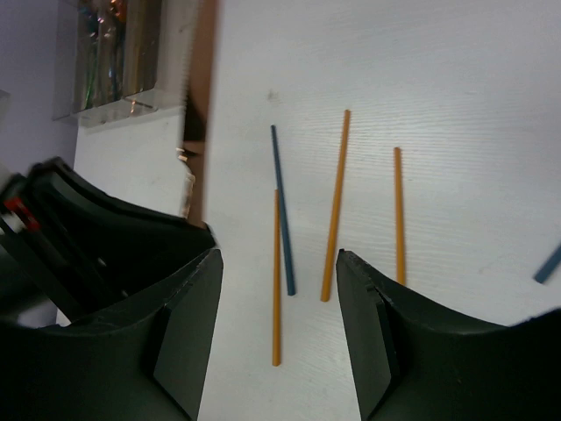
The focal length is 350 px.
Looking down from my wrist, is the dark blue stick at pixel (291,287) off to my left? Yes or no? no
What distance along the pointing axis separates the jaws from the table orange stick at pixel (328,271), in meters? approximately 0.092 m
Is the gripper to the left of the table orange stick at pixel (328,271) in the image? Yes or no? yes
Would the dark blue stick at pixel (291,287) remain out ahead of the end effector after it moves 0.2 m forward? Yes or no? no
